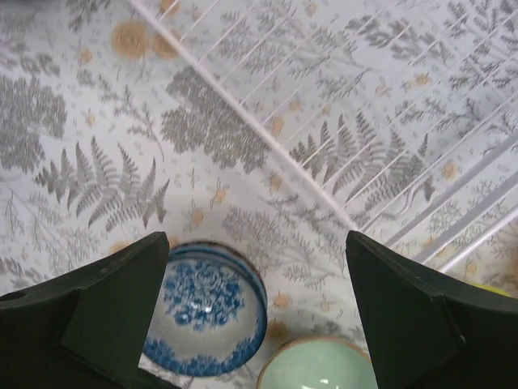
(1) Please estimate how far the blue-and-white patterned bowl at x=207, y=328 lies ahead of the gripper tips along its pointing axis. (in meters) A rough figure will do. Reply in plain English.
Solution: Looks like 0.02 m.
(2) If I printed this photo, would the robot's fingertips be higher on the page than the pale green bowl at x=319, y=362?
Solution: Yes.
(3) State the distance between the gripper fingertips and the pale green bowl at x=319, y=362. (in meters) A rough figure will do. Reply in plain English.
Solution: roughly 0.27 m
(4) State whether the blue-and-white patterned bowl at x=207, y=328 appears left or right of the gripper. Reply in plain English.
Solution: Easy: left.
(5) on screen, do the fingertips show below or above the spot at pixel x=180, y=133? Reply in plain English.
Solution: In the image, the fingertips are below the spot at pixel x=180, y=133.
